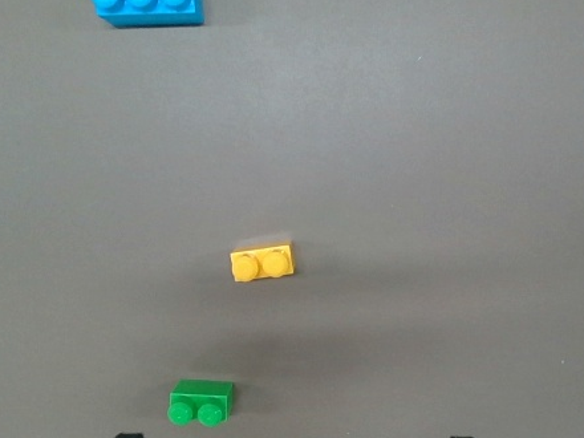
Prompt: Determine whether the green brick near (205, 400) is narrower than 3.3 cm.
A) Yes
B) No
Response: B) No

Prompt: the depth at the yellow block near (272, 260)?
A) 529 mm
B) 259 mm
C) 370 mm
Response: A) 529 mm

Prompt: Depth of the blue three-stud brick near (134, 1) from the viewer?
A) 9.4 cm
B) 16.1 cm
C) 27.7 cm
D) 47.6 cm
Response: D) 47.6 cm

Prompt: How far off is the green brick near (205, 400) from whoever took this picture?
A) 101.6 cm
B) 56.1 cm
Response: B) 56.1 cm

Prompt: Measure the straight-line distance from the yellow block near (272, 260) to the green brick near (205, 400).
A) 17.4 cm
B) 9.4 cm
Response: A) 17.4 cm

